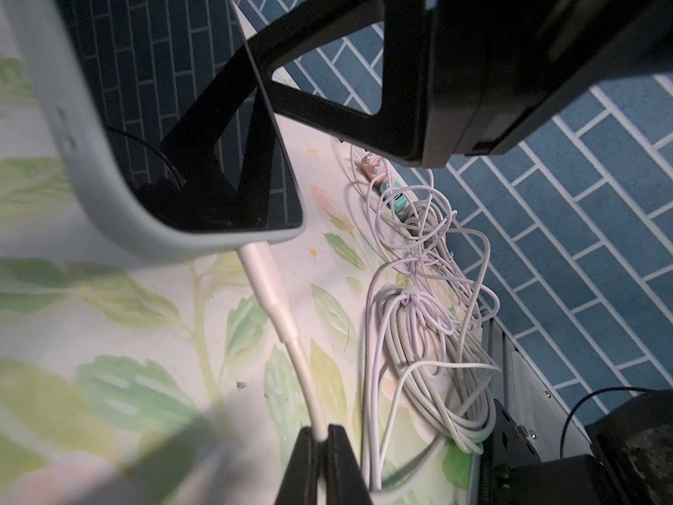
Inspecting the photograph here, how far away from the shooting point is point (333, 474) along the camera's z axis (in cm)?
6.8

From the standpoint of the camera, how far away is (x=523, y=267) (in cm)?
45.4

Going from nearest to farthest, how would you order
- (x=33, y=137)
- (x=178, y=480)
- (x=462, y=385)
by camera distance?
(x=178, y=480) → (x=33, y=137) → (x=462, y=385)

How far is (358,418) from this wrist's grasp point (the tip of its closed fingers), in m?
0.09

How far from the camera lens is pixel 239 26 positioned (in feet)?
0.31

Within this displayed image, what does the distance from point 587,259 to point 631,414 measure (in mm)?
315

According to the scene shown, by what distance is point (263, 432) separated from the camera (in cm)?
12.2

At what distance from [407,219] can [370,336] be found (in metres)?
0.25

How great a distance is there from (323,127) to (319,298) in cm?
12.7

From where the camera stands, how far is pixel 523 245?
17.67 inches

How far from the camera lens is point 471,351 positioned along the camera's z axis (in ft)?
0.98

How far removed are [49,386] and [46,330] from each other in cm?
1.8

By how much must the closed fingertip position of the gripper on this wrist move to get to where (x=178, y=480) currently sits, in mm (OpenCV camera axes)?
(-51, 19, 1)

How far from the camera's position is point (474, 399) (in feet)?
0.82

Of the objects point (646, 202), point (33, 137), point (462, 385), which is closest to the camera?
point (33, 137)

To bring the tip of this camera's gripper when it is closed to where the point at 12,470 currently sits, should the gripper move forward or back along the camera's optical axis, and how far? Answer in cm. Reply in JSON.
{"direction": "back", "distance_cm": 2.2}

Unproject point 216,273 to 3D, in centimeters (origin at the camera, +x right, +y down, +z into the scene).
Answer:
(-6.7, 1.1, 15.3)

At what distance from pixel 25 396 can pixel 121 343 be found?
0.03m

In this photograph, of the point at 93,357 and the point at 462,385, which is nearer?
the point at 93,357

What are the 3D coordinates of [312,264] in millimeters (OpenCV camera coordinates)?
(-20, 10, 221)

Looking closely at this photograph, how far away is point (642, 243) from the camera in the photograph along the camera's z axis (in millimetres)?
387

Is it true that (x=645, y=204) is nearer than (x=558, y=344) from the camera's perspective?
Yes

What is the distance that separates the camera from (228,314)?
5.68 inches

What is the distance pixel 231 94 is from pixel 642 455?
0.26 m

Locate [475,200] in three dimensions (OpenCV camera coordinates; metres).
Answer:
(0.217, -0.074, 0.465)

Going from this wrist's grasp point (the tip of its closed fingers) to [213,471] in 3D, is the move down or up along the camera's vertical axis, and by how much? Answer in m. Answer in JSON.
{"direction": "down", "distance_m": 0.022}
